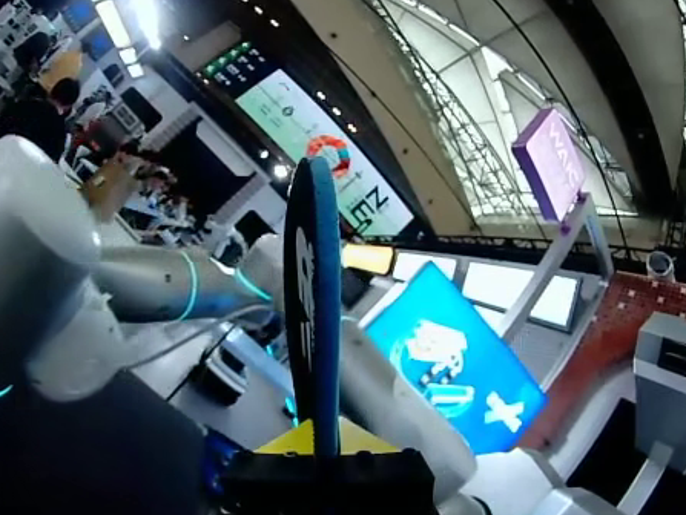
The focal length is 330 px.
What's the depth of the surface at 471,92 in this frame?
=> I'd estimate 17.9 feet.
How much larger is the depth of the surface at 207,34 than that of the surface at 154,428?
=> Just about 17.1 feet.
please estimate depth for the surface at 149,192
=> Looks like 12.4 feet.
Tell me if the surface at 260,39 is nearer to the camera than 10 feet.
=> No
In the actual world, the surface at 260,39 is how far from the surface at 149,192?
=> Looks like 15.6 feet.
